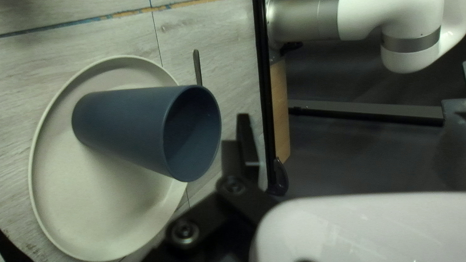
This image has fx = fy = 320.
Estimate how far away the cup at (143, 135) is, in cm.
30.0
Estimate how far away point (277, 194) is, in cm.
81.2
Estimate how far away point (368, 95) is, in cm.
93.8
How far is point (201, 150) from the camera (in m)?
0.331
